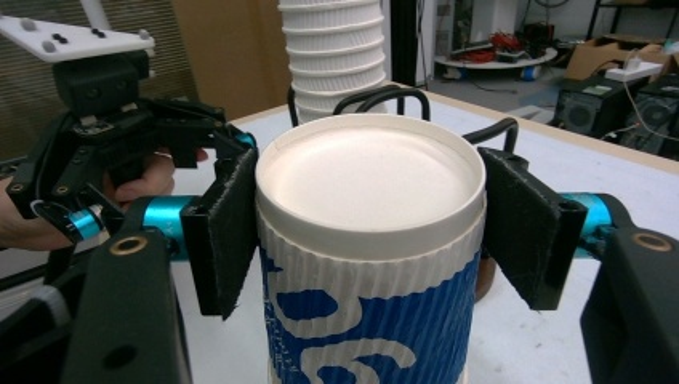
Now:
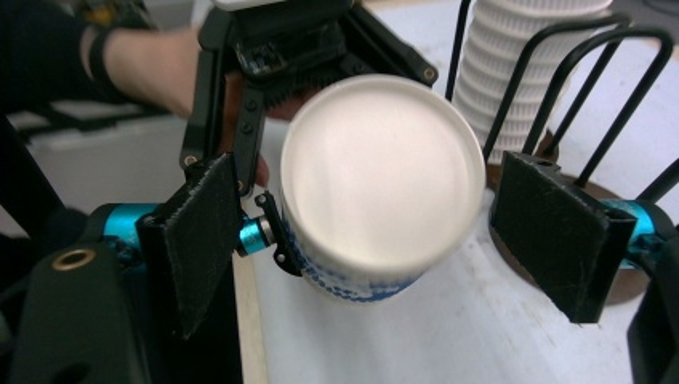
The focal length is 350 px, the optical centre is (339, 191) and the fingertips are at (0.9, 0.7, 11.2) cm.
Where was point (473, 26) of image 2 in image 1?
[300, 114]
